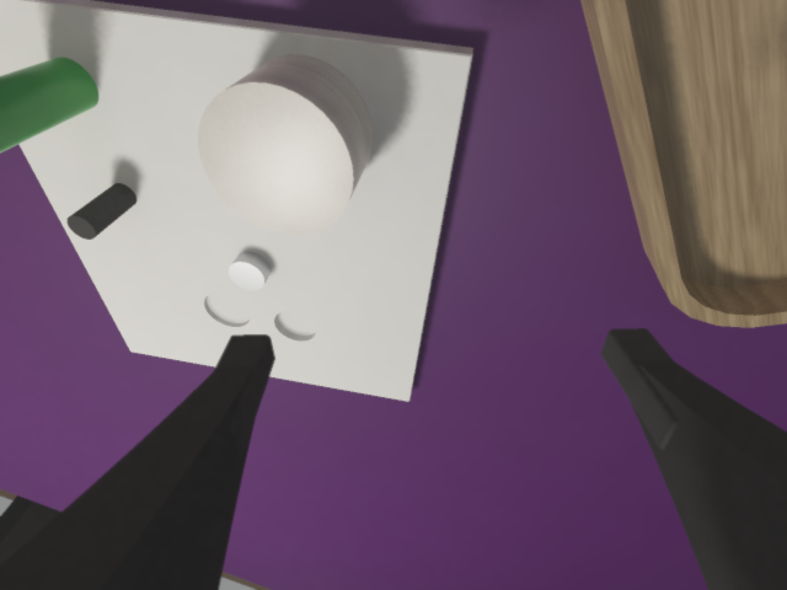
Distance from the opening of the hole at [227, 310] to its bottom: 0.3 cm
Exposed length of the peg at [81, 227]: 2.9 cm
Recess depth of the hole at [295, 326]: 0.4 cm
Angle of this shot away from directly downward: 43 deg
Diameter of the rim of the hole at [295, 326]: 2.5 cm
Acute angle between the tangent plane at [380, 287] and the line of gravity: 90 deg
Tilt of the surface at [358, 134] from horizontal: 90 deg
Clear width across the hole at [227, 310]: 2.7 cm
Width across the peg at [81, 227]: 1.2 cm
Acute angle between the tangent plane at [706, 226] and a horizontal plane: 0 deg
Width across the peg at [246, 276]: 1.8 cm
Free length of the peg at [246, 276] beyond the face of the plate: 0.9 cm
